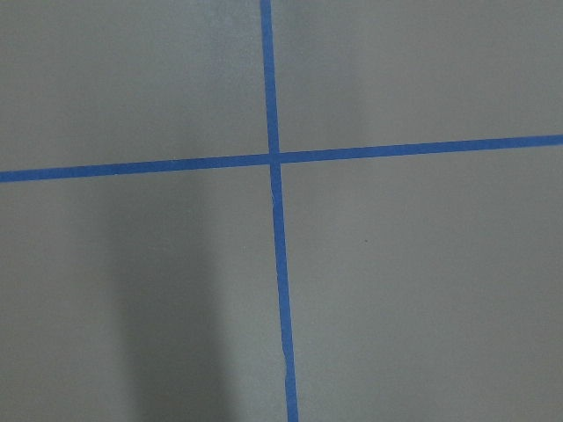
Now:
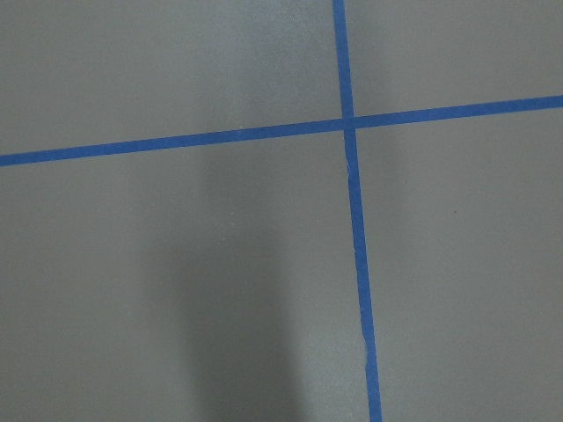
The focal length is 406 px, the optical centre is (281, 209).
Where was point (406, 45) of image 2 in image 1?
[328, 90]
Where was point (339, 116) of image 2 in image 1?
[266, 151]
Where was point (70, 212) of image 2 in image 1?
[5, 234]
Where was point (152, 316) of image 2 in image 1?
[85, 334]
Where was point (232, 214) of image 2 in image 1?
[165, 238]
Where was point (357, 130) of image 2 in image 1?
[282, 164]
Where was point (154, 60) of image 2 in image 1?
[92, 91]
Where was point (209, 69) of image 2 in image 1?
[146, 102]
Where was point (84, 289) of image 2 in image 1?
[17, 309]
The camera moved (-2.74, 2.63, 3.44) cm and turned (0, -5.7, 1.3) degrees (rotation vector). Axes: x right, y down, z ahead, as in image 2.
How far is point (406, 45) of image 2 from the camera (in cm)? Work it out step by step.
Same point in image 1: (328, 90)
Lens distortion: small
Without the rotation = (328, 90) rotated by (0, 5.7, -1.3) degrees = (367, 87)
Parallax in y = 87 - 45 = 42 px
Pixels from centre = 87 - 209 = -122 px
Depth = (focal length * move down - pixels from centre * move ahead) / parallax = (406 * 2.63 - (-122) * 3.44) / 42 = (1067.78 - (-419.68)) / 42 = 1487.46 / 42 = 35.4 cm
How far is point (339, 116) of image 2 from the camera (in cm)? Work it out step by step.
Same point in image 1: (266, 151)
Lens distortion: small
Without the rotation = (266, 151) rotated by (0, 5.7, -1.3) degrees = (305, 151)
Parallax in y = 151 - 116 = 35 px
Pixels from centre = 151 - 209 = -58 px
Depth = (focal length * move down - pixels from centre * move ahead) / parallax = (406 * 2.63 - (-58) * 3.44) / 35 = (1067.78 - (-199.52)) / 35 = 1267.3 / 35 = 36.2 cm
